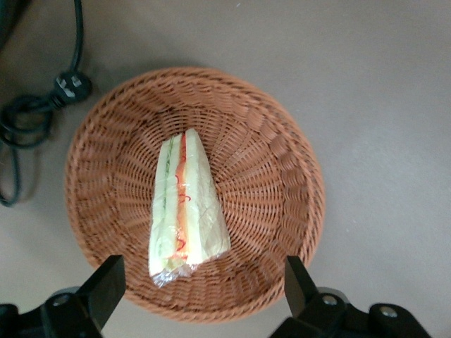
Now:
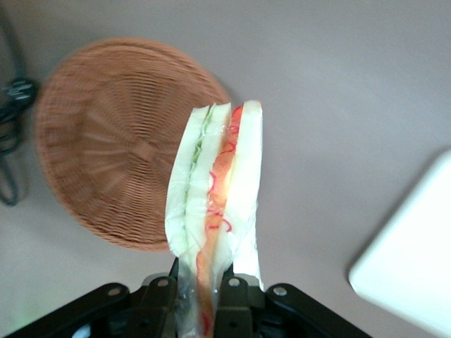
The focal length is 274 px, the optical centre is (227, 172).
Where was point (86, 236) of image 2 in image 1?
[84, 265]
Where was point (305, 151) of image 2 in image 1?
[374, 249]
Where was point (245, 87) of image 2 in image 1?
[332, 162]
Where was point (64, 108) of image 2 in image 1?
[116, 123]
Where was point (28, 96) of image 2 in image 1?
[75, 94]
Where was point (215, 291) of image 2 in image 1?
moved
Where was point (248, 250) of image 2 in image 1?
moved
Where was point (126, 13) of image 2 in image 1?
[224, 40]
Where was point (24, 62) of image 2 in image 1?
[84, 54]
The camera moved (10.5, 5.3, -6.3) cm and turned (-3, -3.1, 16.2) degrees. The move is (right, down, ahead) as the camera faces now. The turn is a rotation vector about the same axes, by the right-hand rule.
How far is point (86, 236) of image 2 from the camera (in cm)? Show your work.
Match in image 1: (84, 265)
Lens distortion: small
Corrected for the turn = (84, 265) rotated by (3, 3.1, -16.2) degrees = (133, 280)
Parallax in x = 133 - 86 = 47 px
Pixels from centre = 133 - 227 = -94 px
Depth = (focal length * move right - pixels from centre * move ahead) / parallax = (274 * 10.5 - (-94) * (-6.3)) / 47 = (2877 - 592.2) / 47 = 2284.8 / 47 = 48.6 cm
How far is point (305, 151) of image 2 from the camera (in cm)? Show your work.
Match in image 1: (374, 249)
Lens distortion: small
Corrected for the turn = (374, 249) rotated by (3, 3.1, -16.2) degrees = (406, 189)
Parallax in x = 406 - 305 = 101 px
Pixels from centre = 406 - 227 = 179 px
Depth = (focal length * move right - pixels from centre * move ahead) / parallax = (274 * 10.5 - 179 * (-6.3)) / 101 = (2877 - (-1127.7)) / 101 = 4004.7 / 101 = 39.7 cm
